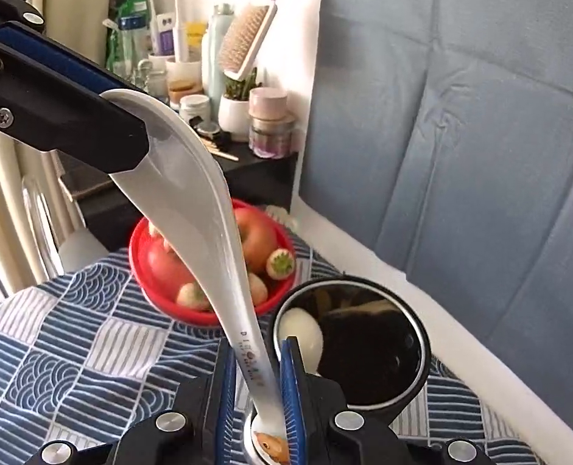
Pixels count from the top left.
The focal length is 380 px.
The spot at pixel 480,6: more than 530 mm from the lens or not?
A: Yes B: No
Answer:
B
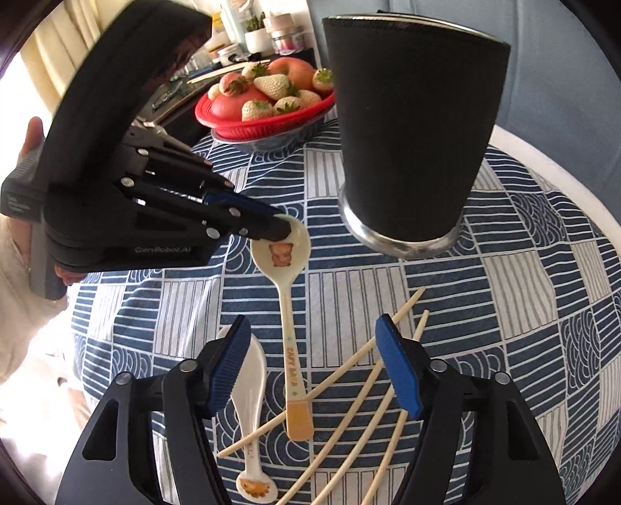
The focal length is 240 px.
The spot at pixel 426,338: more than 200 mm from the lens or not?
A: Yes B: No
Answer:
B
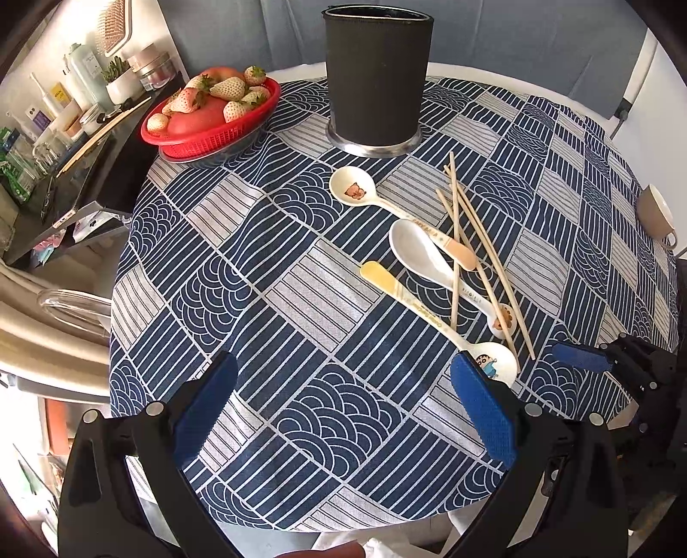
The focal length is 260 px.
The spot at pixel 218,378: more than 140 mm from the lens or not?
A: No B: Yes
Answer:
A
